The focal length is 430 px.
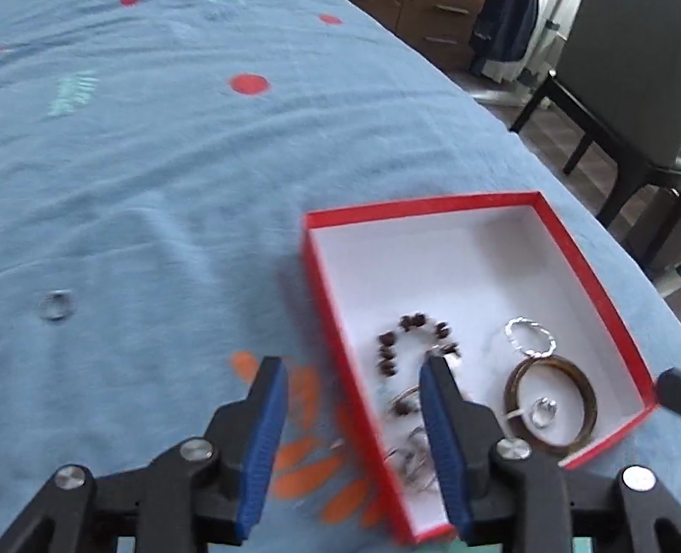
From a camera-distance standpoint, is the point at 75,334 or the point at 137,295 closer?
the point at 75,334

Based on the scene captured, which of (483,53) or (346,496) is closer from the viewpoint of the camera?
(346,496)

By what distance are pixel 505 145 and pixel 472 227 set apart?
0.612 feet

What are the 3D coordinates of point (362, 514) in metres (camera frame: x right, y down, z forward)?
(0.011, 0.127, 0.205)

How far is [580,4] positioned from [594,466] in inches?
40.63

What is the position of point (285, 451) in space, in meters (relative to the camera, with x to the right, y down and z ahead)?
(-0.030, 0.093, 0.216)

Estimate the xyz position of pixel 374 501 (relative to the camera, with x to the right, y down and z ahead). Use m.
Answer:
(0.017, 0.121, 0.210)

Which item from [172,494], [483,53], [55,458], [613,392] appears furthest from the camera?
[483,53]

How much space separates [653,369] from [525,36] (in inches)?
64.23

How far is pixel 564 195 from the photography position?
17.19 inches

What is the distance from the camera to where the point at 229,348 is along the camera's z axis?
245 mm

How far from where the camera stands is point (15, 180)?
0.922 ft

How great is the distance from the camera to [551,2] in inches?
54.68

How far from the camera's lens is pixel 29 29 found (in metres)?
0.459

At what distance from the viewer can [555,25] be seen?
4.681 ft

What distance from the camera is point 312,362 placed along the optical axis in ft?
0.824

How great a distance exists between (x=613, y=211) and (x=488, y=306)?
797mm

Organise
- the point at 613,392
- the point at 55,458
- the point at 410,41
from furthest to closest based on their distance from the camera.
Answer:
1. the point at 410,41
2. the point at 613,392
3. the point at 55,458

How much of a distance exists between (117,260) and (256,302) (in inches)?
3.91

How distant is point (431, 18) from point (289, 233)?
1.633 metres

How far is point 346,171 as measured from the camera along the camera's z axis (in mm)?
366

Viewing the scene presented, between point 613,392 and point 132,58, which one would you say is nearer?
point 613,392

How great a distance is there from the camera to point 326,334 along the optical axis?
0.262m
